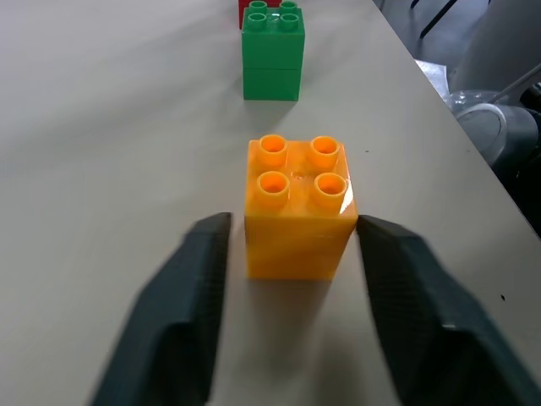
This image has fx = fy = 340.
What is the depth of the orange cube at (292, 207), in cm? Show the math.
True size ≈ 3.2 cm
Opposite edges: (245, 207), (357, 209)
Size in pixels = √((357 - 245)² + (209 - 207)²) = 112 px
Distance = focal length × true size / size in pixels = 340 × 3.2 / 112 = 9.7 cm
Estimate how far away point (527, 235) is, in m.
0.135
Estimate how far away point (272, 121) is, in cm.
18.5
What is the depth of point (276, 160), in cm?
10.2
